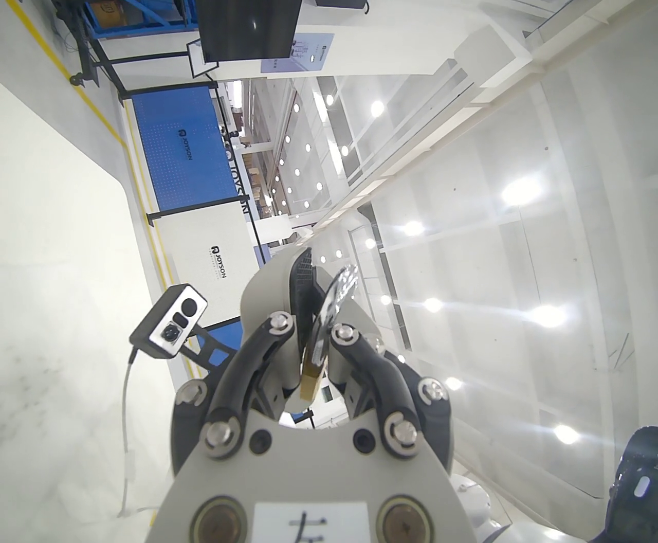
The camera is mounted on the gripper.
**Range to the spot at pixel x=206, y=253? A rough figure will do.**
117 in

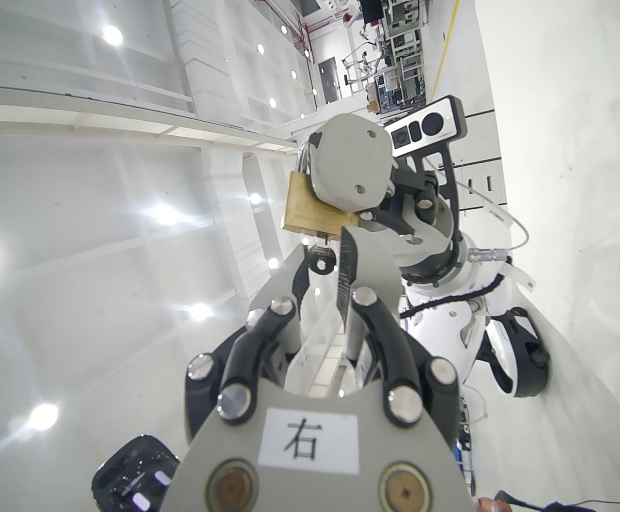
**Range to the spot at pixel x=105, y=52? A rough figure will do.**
101 in

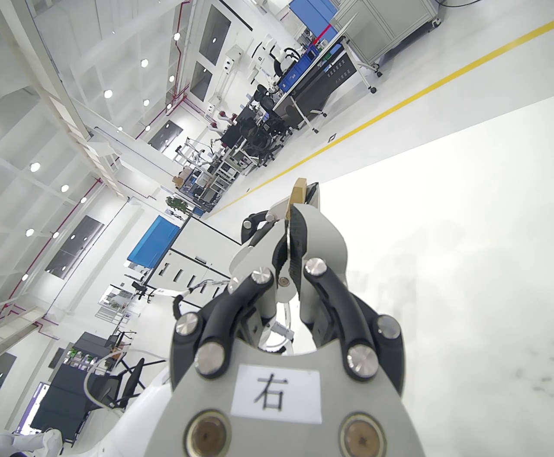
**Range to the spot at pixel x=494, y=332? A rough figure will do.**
7 in

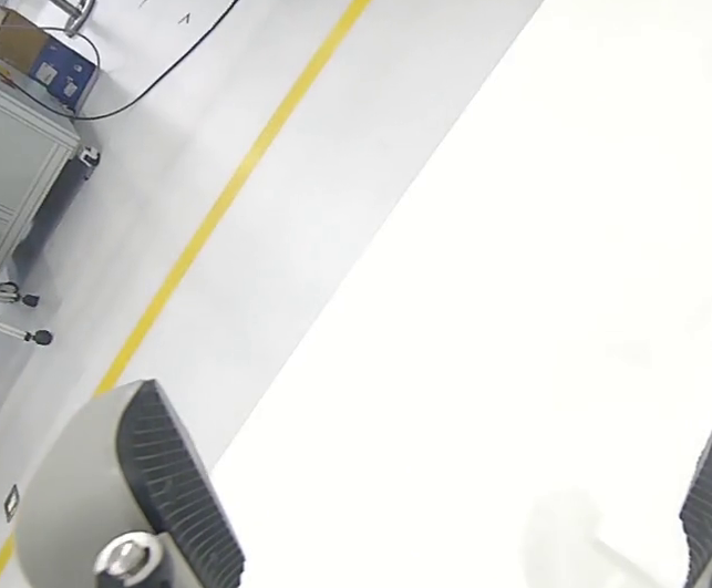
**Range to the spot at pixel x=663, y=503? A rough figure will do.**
8 in

